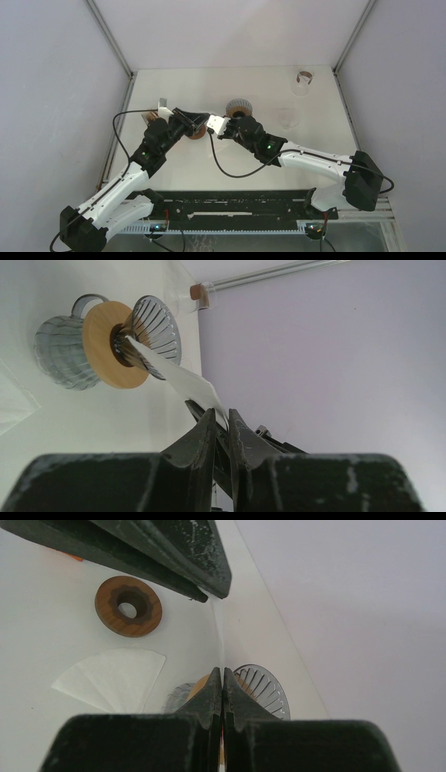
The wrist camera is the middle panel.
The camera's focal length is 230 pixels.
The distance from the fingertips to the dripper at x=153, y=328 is 235 millimetres.
